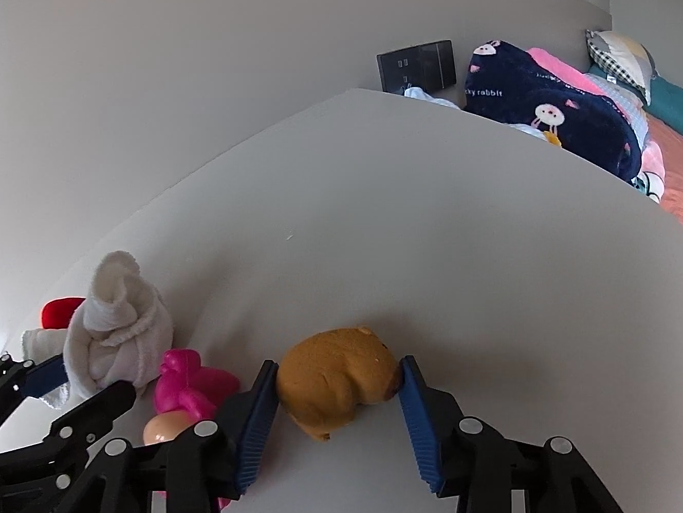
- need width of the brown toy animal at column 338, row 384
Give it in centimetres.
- 4.2 centimetres.
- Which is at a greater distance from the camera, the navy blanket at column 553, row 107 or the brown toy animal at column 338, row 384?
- The navy blanket.
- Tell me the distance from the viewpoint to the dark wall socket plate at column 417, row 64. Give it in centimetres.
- 37.4 centimetres.
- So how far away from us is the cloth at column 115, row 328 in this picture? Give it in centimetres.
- 12.0 centimetres.
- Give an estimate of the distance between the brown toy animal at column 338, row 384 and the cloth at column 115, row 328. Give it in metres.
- 0.105 metres.
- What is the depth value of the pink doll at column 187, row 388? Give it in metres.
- 0.107 metres.
